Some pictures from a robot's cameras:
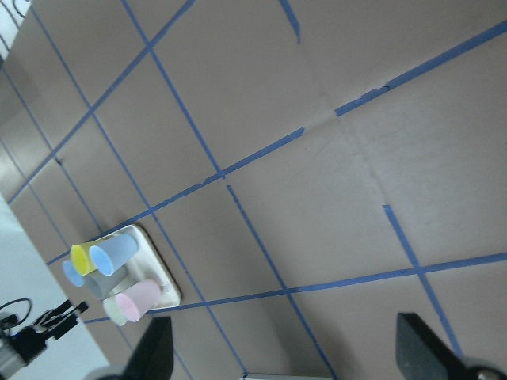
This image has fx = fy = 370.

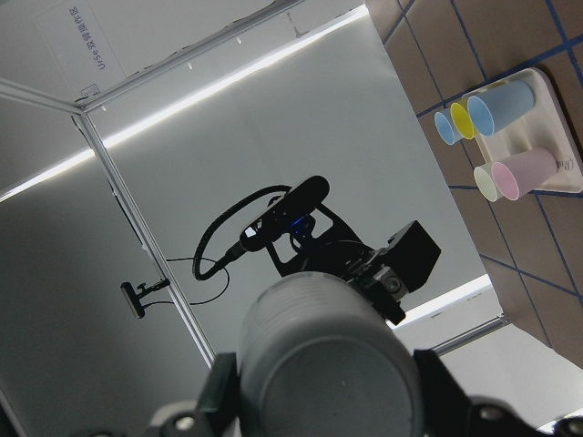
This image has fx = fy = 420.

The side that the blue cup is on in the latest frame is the right.
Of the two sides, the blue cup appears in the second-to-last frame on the left.
